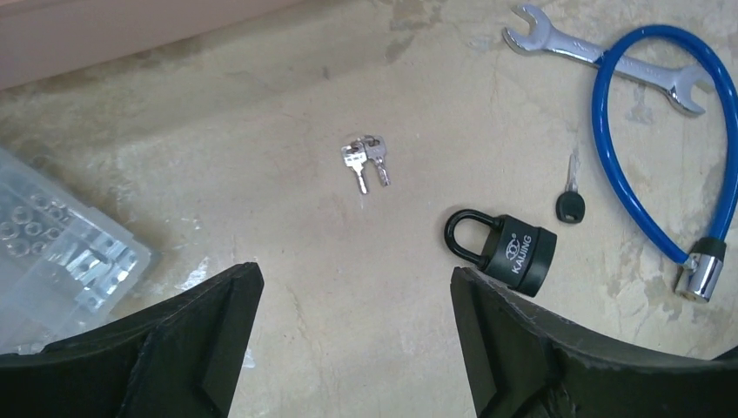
1. how far apart the spot at (613, 180) and the spot at (197, 292)
I need it in cm.
35.0
2. distance camera the key @ (570, 205)
I need it in cm.
33.2
3. Give me the depth of the padlock @ (505, 250). I need it in cm.
29.8
4. Answer this for the image: the spot at (493, 263) closer to the camera than the spot at (646, 355)?
no
5. how far is it the padlock @ (505, 250) to the spot at (196, 302)
I need it in cm.
25.1
